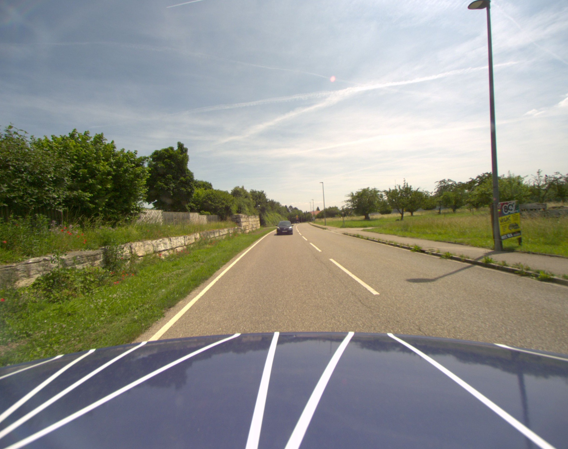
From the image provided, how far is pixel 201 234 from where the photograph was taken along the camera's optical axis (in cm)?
1404

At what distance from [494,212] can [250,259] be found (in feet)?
29.2

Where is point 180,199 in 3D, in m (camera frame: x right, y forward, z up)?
(-9.81, 20.37, 2.33)

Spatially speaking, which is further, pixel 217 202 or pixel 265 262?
pixel 217 202

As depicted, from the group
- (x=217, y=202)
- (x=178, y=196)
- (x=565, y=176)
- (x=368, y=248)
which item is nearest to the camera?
(x=368, y=248)

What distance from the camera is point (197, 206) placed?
27.9 metres

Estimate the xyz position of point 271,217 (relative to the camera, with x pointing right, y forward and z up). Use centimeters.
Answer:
(-377, 6407, 204)

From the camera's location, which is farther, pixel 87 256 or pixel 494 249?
pixel 494 249

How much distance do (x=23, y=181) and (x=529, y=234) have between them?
663 inches

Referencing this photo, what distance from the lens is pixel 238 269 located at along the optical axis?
7.68 m

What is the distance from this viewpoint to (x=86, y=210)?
7419 millimetres

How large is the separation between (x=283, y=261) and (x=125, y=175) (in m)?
7.33

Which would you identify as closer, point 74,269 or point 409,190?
point 74,269

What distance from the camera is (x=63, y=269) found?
4.91m

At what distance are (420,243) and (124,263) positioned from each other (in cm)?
1239

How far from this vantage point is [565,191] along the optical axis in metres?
38.6

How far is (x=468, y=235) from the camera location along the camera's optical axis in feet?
35.5

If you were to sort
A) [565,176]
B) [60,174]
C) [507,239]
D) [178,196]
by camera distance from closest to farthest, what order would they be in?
[60,174], [507,239], [178,196], [565,176]

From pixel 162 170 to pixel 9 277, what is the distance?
1787cm

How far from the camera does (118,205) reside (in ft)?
30.1

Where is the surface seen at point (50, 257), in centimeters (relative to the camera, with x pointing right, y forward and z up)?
(-566, 517, -79)

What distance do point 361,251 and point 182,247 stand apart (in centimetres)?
882

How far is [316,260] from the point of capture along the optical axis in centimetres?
871
